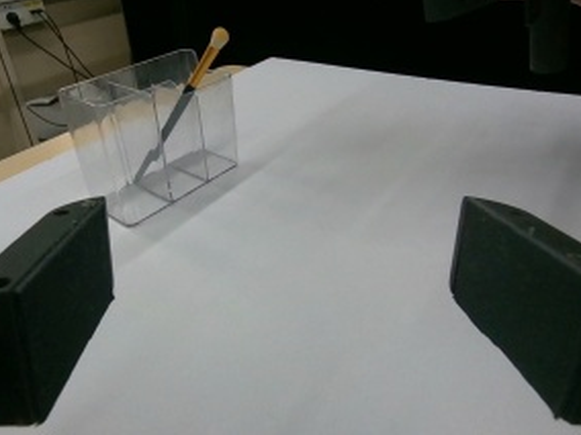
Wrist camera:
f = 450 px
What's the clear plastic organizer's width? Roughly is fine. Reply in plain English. For the clear plastic organizer, the width is 13 cm.
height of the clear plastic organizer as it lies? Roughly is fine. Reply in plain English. The clear plastic organizer stands 10 cm high.
